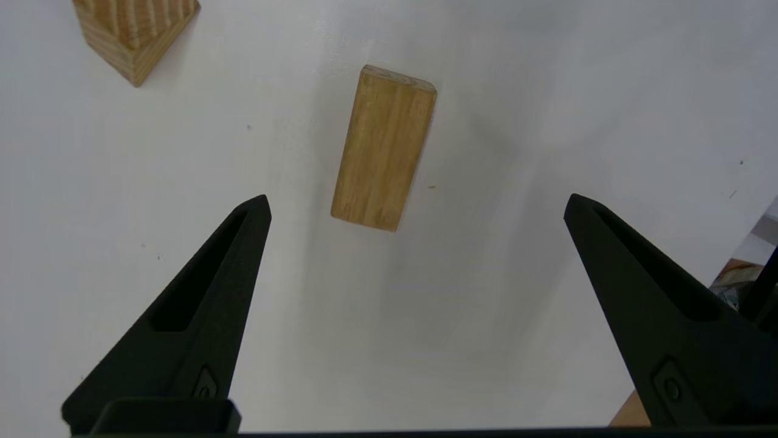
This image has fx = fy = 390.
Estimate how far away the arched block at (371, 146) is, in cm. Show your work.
Real size ~ 3.0 cm
Edge pixels: (345, 140), (420, 158)
Apparent size = sqrt((420 - 345)**2 + (158 - 140)**2) = 77 px
Distance = focal length * real size / apparent size = 390 * 3.0 / 77 = 15.2 cm
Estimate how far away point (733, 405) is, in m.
0.063
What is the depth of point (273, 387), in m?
0.257
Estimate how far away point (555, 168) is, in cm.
18.5
